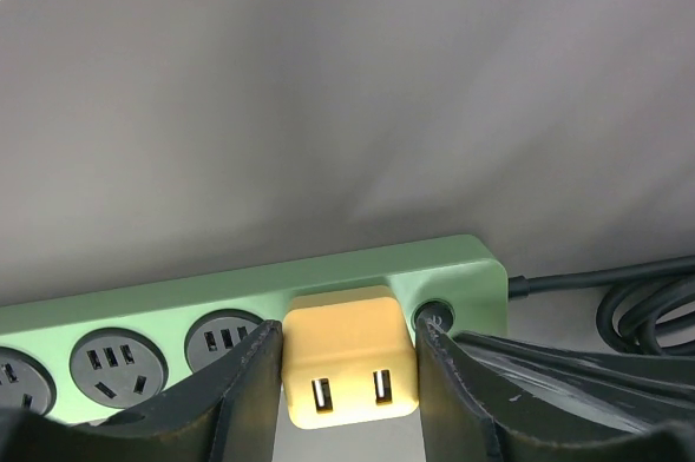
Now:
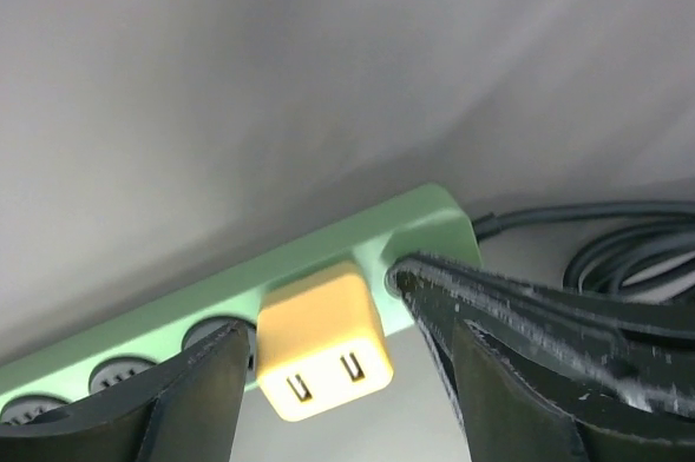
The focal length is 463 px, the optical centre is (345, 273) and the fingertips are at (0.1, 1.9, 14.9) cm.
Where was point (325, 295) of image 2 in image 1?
[360, 311]
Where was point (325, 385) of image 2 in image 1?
[347, 399]
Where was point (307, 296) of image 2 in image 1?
[340, 309]
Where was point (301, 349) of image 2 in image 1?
[333, 355]
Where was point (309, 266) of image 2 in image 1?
[341, 283]
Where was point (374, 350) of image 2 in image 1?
[407, 374]
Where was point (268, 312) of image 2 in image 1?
[295, 316]
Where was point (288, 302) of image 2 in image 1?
[319, 310]
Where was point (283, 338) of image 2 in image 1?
[313, 343]
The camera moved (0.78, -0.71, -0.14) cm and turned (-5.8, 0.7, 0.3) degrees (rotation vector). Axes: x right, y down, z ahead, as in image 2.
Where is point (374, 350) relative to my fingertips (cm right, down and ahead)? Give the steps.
In image 1: (407, 374)
Lens distortion: small
Without the rotation = (407, 374) rotated by (5.8, -0.7, -0.3) degrees = (401, 325)
Parallax in x = 401 - 374 = 27 px
Pixels from centre = 401 - 345 = 56 px
Depth = (focal length * move right - pixels from centre * move ahead) / parallax = (463 * 0.78 - 56 * (-0.14)) / 27 = (361.14 - (-7.84)) / 27 = 368.98 / 27 = 13.7 cm
Right of the camera = (x - centre x) * depth / focal length = (374 - 345) * 13.7 / 463 = 0.9 cm
Down from the camera = (y - centre y) * depth / focal length = (350 - 273) * 13.7 / 463 = 2.3 cm
From the fingertips = (right, down, depth) - fingertips = (0.9, 2.3, 13.7) - (0.1, 1.9, 14.9) = (0.8, 0.4, -1.2) cm
Would closing now pinch that exact spot? yes
